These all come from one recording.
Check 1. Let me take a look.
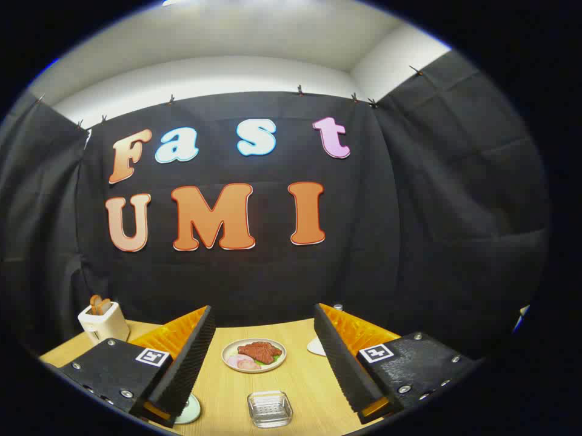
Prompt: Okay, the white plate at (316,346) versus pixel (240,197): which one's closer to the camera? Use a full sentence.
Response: Of the white plate at (316,346) and pixel (240,197), the shallower in depth is the white plate at (316,346).

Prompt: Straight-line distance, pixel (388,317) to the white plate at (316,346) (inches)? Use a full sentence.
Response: The straight-line distance between pixel (388,317) and the white plate at (316,346) is 26.6 in.

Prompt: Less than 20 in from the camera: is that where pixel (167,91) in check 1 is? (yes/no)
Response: No

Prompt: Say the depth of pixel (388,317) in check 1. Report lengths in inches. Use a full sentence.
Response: The photo places pixel (388,317) in check 1 at a depth of 36.3 in.

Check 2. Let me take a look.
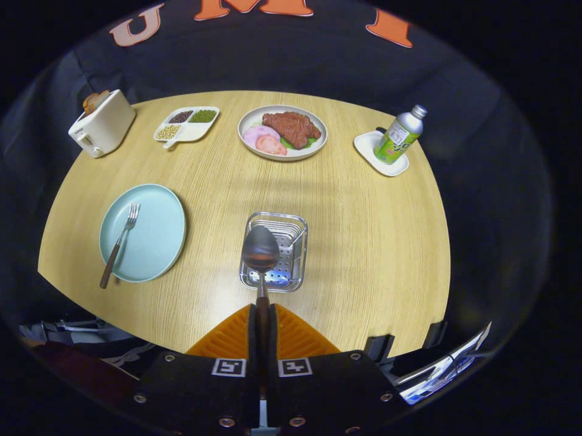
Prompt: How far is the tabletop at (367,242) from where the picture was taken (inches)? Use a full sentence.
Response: The estimated depth of the tabletop at (367,242) from the camera is 13.6 in.

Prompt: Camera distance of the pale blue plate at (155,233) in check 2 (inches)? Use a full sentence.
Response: The distance from the camera to the pale blue plate at (155,233) in check 2 is 11.8 in.

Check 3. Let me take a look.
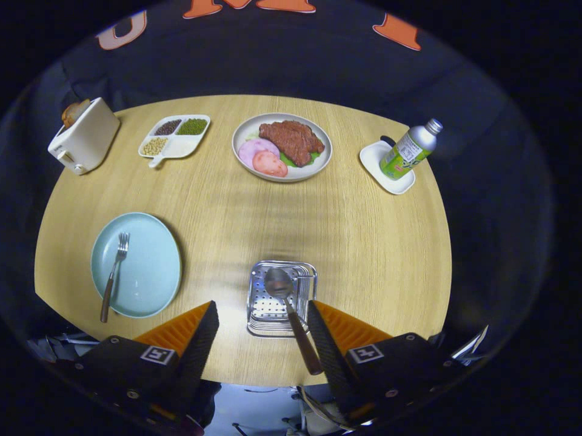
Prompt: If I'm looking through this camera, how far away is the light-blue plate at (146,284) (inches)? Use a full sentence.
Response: In this image, the depth of the light-blue plate at (146,284) is roughly 9.9 in.

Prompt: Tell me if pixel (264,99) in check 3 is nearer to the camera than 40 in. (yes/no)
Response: Yes

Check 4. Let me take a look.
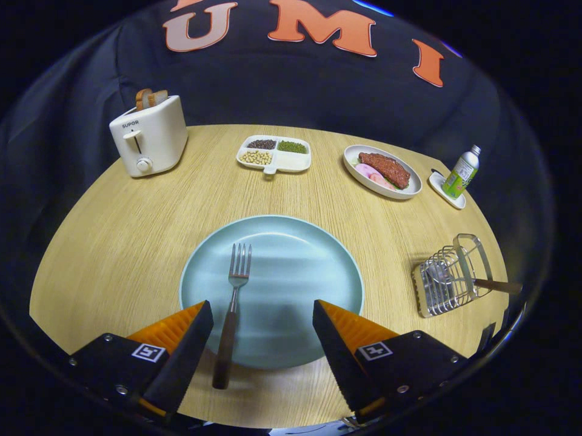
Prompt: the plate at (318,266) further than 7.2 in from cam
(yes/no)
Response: Yes

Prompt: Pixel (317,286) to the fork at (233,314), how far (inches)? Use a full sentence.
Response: Between pixel (317,286) and the fork at (233,314), the distance is 4.2 in.

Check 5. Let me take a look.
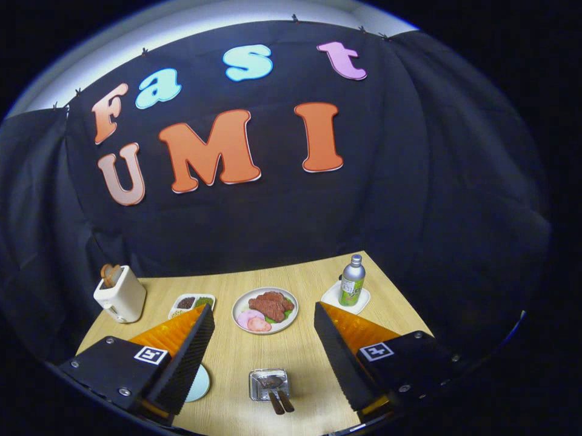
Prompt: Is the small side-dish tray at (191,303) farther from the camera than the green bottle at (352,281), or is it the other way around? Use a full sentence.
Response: Seen from the camera, of the small side-dish tray at (191,303) and the green bottle at (352,281) the further one is the small side-dish tray.

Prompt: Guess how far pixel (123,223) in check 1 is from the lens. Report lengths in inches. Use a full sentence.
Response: Relative to the camera, pixel (123,223) in check 1 sits at a depth of 27.2 in.

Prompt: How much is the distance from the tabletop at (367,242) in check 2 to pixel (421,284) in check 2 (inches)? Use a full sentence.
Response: The estimated distance from pixel (421,284) in check 2 to the tabletop at (367,242) in check 2 is 6.8 in.

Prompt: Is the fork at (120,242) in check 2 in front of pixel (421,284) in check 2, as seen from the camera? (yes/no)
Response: Yes

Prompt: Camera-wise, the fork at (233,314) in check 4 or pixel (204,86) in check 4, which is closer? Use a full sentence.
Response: Of the fork at (233,314) in check 4 and pixel (204,86) in check 4, the lower depth value goes to the fork at (233,314) in check 4.

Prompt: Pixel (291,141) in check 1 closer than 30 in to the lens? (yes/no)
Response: No

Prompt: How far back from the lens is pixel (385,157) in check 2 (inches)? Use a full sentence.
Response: Pixel (385,157) in check 2 has a depth from the camera of 15.7 in.

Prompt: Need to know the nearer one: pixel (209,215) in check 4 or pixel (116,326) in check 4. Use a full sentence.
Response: Between pixel (209,215) in check 4 and pixel (116,326) in check 4, the one closer to the camera is pixel (116,326) in check 4.

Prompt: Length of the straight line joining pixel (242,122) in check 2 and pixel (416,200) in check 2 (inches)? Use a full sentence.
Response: The 3D distance between pixel (242,122) in check 2 and pixel (416,200) in check 2 comes to 17.7 in.

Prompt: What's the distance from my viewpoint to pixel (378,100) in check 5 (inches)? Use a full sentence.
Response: Relative to the camera, pixel (378,100) in check 5 sits at a depth of 24.1 in.

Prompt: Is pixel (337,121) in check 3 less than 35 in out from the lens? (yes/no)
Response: Yes

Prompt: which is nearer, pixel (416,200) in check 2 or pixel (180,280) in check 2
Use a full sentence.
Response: Pixel (416,200) in check 2 and pixel (180,280) in check 2 differ in depth, and the closer of them is pixel (180,280) in check 2.

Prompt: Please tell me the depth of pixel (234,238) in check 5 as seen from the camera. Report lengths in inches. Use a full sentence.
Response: Seen from the camera, pixel (234,238) in check 5 lies at a depth of 30.5 in.

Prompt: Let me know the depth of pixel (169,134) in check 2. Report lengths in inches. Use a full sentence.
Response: The estimated depth of pixel (169,134) in check 2 from the camera is 15.0 in.

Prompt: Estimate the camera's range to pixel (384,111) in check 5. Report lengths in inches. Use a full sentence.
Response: Along the camera's viewing axis, pixel (384,111) in check 5 is 25.1 in out.

